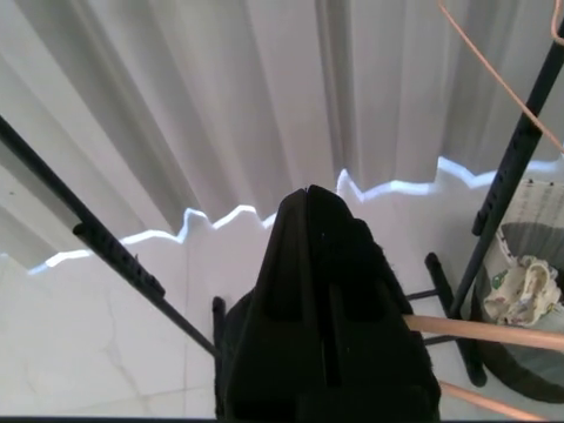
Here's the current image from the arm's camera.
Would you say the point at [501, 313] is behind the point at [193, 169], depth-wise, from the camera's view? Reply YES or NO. NO
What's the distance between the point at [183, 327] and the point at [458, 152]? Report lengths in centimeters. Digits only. 101.3
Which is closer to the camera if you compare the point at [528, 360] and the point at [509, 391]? point at [528, 360]
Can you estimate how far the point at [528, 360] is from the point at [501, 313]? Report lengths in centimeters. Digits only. 20.8
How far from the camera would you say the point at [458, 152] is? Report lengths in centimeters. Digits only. 126.5
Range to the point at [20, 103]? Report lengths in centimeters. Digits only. 92.2
